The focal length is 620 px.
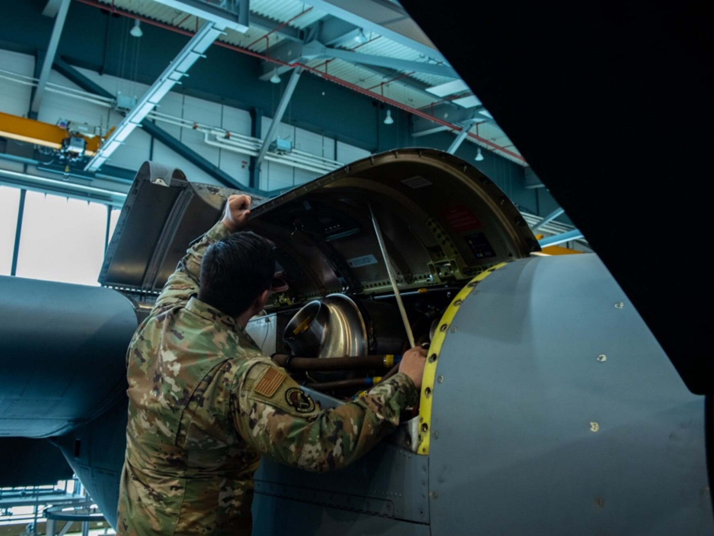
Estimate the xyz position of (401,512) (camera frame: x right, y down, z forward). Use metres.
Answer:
(0.14, 0.80, 2.03)

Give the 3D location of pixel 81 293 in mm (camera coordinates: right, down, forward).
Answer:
(-1582, 144, 3588)

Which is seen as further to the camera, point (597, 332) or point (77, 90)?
point (77, 90)

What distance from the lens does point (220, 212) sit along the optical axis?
395 centimetres

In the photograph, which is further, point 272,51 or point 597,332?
point 272,51

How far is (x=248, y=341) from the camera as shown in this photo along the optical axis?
2.46 m

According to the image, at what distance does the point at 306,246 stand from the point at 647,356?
241cm

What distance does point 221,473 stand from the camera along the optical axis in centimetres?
234

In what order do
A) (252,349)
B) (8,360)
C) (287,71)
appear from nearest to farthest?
(252,349) < (8,360) < (287,71)

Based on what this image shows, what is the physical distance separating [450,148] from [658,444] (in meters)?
12.7

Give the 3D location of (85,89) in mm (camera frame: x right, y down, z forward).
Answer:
(-5099, -3354, 11755)

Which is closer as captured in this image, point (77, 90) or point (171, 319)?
point (171, 319)

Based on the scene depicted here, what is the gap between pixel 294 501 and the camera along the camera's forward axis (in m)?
2.49

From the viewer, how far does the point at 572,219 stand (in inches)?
41.7

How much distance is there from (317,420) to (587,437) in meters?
0.86

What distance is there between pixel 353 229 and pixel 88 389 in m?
1.80

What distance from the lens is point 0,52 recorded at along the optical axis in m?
11.1

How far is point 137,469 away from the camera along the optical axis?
243 cm

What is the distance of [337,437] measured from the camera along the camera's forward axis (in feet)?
6.65

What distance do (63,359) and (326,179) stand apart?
1.81 metres

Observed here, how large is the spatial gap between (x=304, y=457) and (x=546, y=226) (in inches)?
678

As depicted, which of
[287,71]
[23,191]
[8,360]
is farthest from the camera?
[287,71]

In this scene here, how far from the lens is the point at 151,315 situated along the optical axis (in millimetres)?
2620
